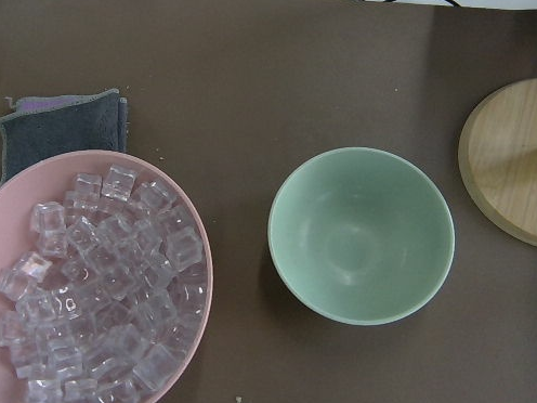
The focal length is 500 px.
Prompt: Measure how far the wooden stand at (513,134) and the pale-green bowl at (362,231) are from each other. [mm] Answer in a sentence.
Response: I get 152 mm.

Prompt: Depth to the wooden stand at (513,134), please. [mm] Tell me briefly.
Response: Estimated at 422 mm.

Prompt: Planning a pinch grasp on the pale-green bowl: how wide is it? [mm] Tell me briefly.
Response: Around 133 mm across.

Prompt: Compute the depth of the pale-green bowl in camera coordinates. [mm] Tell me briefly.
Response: 418 mm from the camera.

